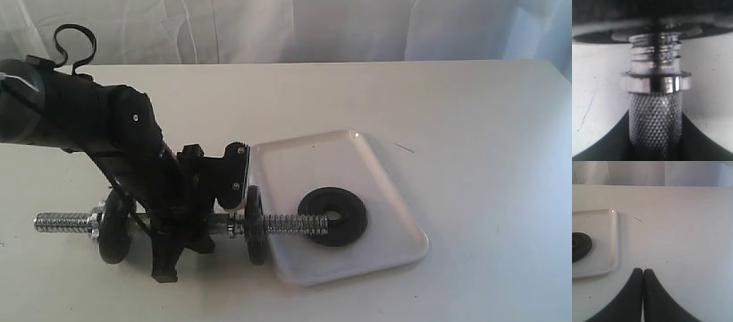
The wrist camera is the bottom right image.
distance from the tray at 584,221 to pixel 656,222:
20.9 cm
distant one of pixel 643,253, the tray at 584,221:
The tray at 584,221
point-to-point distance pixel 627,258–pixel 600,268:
6.1 cm
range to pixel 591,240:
40.6 cm
